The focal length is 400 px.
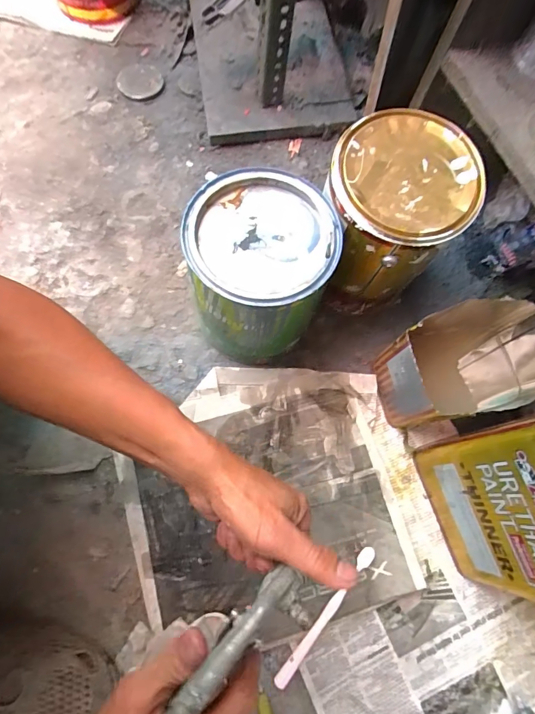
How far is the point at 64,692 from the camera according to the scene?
1.395ft

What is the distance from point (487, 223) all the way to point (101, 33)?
2.597 ft

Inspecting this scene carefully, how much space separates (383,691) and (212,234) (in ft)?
1.816

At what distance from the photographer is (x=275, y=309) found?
0.401m

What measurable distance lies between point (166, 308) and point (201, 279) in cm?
22.2

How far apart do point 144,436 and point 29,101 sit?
70.3cm

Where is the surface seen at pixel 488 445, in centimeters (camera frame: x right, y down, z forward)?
(21.7, 8.7, 39.5)

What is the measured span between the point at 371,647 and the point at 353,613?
4.2 centimetres

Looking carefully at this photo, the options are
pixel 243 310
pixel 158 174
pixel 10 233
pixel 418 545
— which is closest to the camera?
pixel 243 310

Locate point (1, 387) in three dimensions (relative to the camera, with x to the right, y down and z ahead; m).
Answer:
(-0.184, 0.021, 0.279)

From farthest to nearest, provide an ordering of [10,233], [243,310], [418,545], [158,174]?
[158,174] > [10,233] > [418,545] > [243,310]

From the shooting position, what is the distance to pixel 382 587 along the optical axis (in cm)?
49.3

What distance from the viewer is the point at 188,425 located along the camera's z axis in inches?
11.73

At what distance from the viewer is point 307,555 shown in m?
0.274

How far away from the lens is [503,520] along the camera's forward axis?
394 millimetres

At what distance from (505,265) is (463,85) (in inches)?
11.17

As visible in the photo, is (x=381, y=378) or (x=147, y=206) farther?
(x=147, y=206)

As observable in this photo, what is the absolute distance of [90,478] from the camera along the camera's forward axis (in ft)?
1.698

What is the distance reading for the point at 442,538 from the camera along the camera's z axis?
528 mm

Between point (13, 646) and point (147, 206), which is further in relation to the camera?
point (147, 206)

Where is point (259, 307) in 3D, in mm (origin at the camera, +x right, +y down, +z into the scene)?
(-8, -49, 399)

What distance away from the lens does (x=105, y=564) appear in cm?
49.4

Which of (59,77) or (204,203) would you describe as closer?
(204,203)
